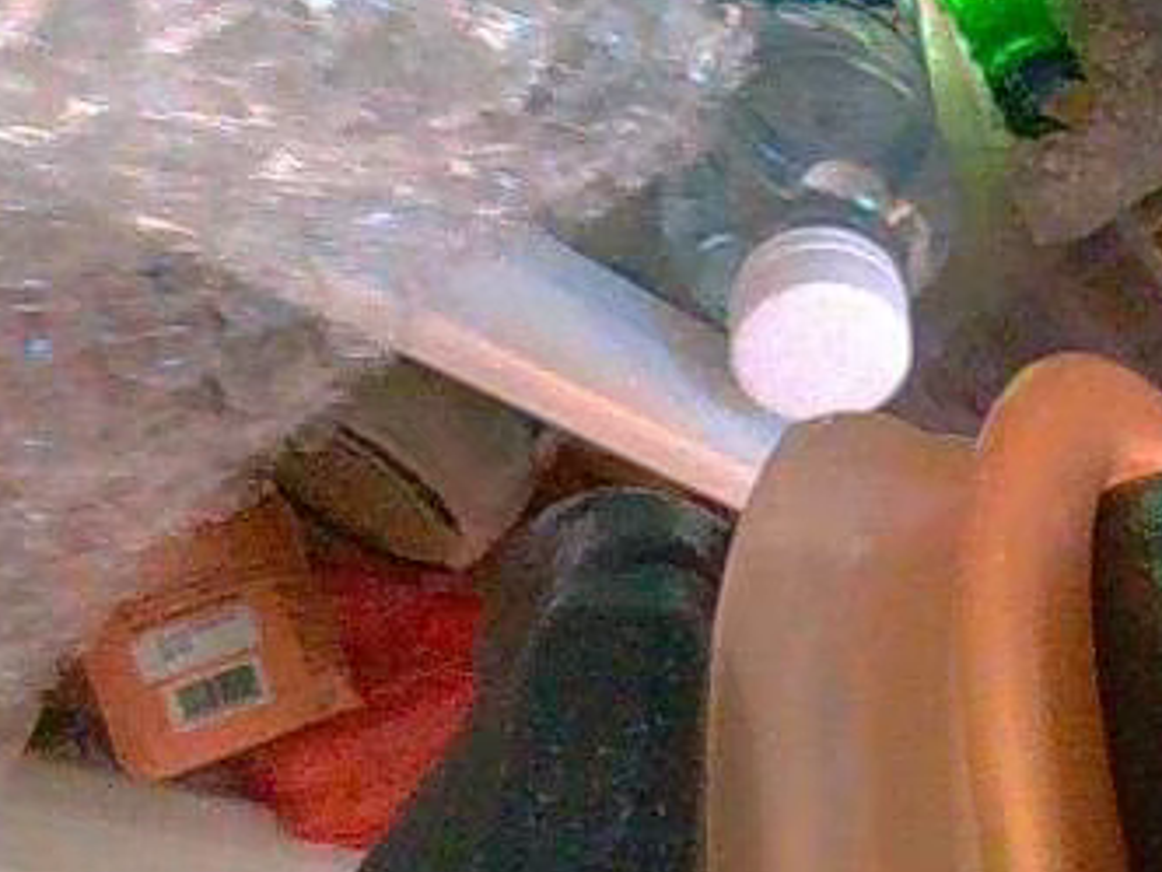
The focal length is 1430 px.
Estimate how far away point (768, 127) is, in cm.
24.9
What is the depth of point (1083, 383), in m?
0.11
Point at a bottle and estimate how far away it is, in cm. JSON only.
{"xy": [806, 232], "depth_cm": 23.0}
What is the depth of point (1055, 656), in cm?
8.0
